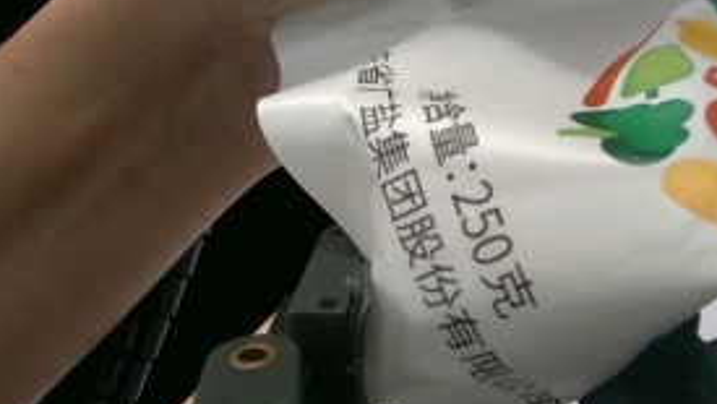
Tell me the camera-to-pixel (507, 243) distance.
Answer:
Approx. 0.072 m.
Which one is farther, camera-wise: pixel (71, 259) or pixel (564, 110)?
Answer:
Pixel (71, 259).
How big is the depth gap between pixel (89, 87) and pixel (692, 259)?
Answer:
Approx. 0.091 m.
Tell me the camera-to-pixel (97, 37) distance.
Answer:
Approx. 0.152 m.
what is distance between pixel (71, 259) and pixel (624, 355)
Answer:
Approx. 0.147 m.
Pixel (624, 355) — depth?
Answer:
Approx. 0.070 m.
